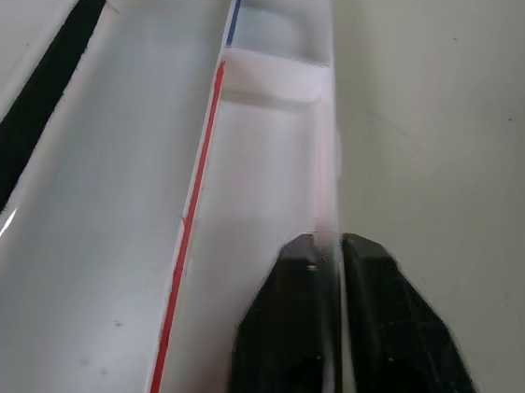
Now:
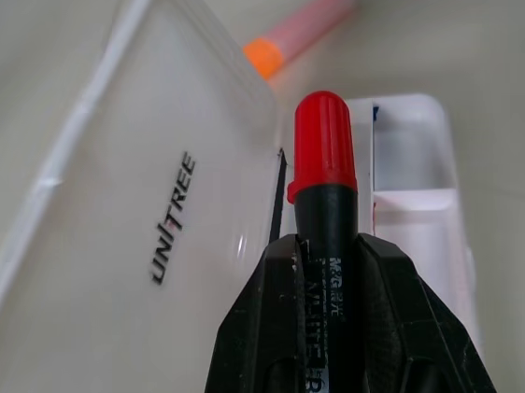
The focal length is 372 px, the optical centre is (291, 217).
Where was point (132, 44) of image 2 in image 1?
out of view
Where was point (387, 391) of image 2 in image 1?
on the gripper
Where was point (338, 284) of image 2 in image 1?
moved
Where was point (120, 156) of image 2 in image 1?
out of view
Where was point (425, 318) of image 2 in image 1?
on the gripper
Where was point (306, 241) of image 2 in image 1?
on the gripper
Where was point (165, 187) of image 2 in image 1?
out of view
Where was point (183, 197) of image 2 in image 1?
out of view
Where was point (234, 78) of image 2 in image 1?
out of view
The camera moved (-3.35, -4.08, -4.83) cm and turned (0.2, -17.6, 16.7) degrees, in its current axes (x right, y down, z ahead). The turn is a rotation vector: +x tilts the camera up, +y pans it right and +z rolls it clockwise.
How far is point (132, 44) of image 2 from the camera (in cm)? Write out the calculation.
In image 1: out of view, so can't triangulate
Estimated depth ≈ 12.4 cm
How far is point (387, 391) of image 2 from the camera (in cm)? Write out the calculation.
In image 1: it moves with the camera, so can't triangulate
Estimated depth ≈ 6.7 cm
